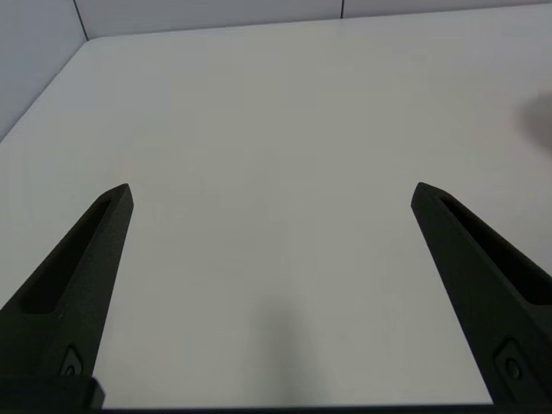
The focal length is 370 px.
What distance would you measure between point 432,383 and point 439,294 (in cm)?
5.4

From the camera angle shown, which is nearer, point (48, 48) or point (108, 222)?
point (108, 222)

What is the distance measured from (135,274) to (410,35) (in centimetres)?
48.3

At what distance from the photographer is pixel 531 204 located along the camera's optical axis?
0.27 m

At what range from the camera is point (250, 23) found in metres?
0.58

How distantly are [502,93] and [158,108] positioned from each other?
355 millimetres

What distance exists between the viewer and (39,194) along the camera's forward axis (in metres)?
0.29

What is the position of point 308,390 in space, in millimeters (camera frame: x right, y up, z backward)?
(15, -89, -179)

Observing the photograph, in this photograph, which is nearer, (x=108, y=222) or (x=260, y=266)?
(x=108, y=222)

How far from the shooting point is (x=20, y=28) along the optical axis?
15.84 inches

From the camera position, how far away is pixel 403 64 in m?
0.45

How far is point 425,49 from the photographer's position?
1.584 ft

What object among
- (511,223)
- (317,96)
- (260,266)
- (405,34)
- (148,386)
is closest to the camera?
(148,386)

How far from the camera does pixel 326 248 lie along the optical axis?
24.5 cm

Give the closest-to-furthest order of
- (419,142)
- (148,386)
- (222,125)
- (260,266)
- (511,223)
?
(148,386) < (260,266) < (511,223) < (419,142) < (222,125)

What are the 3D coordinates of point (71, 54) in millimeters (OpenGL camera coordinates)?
(-296, 221, -516)

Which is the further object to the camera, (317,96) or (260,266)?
(317,96)

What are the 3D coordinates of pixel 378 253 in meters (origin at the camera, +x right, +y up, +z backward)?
(0.065, -0.030, -0.241)

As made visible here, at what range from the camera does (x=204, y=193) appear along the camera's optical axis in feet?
0.94

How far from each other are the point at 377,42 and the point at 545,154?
0.27m

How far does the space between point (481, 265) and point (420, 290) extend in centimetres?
14.1

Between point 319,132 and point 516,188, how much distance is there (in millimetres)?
160

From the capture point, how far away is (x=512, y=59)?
0.45 metres
